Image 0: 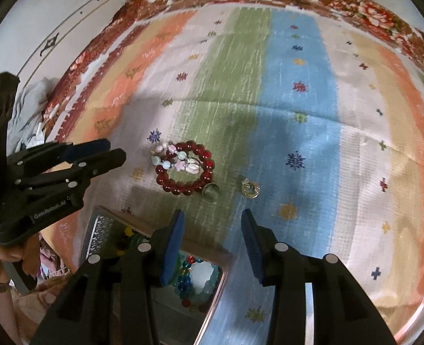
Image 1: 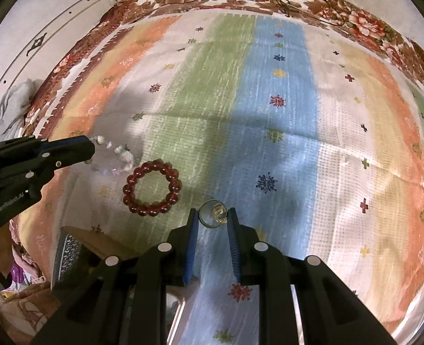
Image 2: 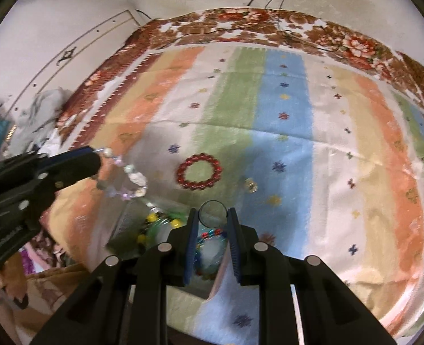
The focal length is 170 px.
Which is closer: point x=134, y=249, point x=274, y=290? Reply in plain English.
Going with point x=274, y=290.

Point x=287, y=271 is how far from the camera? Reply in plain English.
Somewhere near 6 cm.

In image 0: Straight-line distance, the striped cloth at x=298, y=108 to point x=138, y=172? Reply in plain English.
Best guess: 23 cm.

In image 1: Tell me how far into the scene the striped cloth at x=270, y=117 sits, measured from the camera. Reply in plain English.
Roughly 21 cm from the viewpoint.

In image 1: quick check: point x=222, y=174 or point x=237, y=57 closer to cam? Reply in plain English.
It's point x=222, y=174.

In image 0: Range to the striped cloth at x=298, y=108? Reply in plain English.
The striped cloth at x=298, y=108 sits about 20 cm away.

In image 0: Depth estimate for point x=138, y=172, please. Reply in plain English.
I'd say 22 cm.

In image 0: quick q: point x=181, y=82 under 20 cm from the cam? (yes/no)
no

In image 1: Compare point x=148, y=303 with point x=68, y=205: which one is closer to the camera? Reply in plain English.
The closer one is point x=148, y=303.

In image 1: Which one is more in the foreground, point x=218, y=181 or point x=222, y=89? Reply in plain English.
Should be point x=218, y=181.

